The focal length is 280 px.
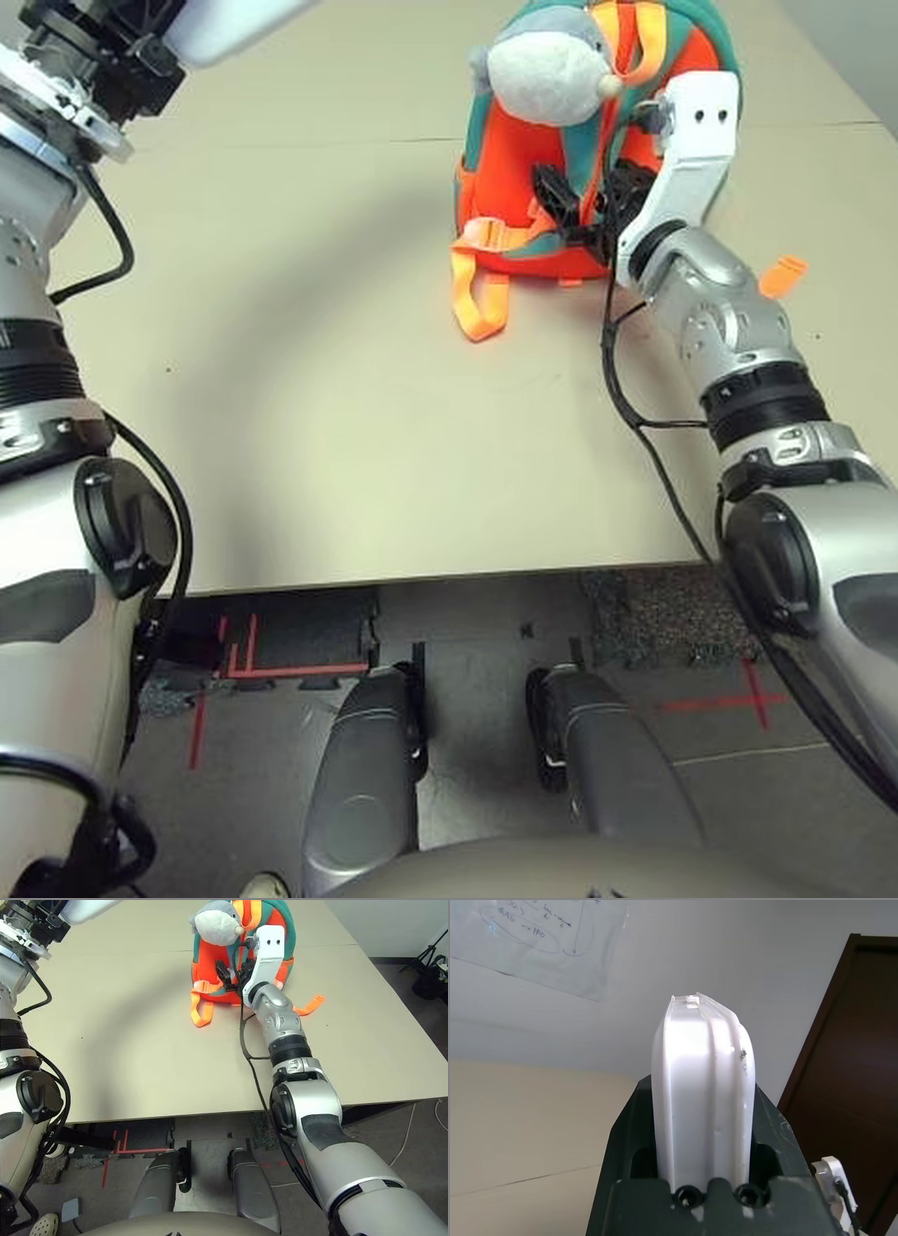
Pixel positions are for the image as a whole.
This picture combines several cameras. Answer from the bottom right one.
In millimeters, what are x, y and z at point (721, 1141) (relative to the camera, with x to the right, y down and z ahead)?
(13, 20, 77)

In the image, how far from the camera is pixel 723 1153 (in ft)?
0.253

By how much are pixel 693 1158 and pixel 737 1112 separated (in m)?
0.018

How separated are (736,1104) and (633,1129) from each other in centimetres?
3.2

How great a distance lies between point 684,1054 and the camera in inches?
2.94

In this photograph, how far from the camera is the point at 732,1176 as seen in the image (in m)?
0.077

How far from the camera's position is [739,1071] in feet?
0.242

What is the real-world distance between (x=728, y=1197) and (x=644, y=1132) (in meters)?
0.032

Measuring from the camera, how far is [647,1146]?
3.11 inches

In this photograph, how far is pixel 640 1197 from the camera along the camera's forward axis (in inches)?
2.48

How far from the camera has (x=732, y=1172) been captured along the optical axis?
7.7 cm

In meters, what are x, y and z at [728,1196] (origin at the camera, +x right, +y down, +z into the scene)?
(0.012, 0.029, 0.062)

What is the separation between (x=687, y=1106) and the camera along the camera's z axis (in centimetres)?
7.6

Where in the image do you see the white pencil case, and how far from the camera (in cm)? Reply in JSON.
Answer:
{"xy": [702, 1103], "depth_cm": 7.6}
